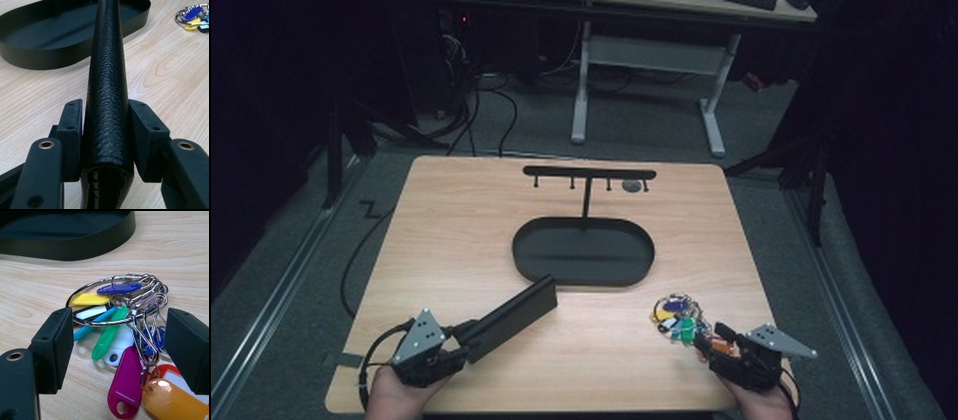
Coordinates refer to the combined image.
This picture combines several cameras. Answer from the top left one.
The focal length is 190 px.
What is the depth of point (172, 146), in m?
0.070
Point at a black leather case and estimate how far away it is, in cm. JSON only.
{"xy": [106, 82], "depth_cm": 10.6}
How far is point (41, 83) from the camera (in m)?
0.232
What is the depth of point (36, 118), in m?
0.195
